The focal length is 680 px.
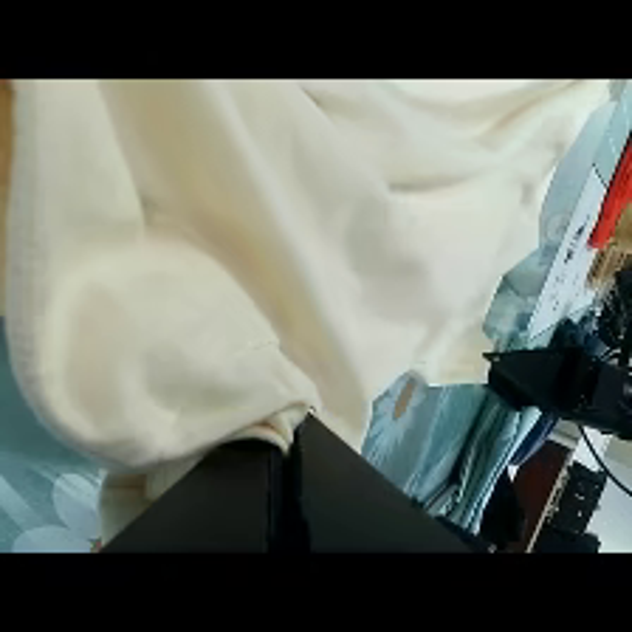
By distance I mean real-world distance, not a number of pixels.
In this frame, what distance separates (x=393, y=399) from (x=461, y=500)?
0.476m

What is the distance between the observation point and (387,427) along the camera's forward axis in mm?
519

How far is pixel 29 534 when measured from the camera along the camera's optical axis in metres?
0.209

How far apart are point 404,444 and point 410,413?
36 millimetres

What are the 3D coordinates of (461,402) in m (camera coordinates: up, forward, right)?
(-0.081, 0.734, 0.180)

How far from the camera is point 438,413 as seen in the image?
0.661m

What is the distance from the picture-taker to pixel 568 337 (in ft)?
4.920

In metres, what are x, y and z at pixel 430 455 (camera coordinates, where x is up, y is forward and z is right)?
(-0.134, 0.706, 0.141)

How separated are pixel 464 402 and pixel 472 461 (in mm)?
203

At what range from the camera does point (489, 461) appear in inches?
36.20

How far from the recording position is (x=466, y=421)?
0.816 m

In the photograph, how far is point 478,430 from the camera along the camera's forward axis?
0.910 metres

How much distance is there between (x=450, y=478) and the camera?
0.863 meters

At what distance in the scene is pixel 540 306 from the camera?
3.438ft

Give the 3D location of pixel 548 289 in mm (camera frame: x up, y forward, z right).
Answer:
(59, 1060, 397)
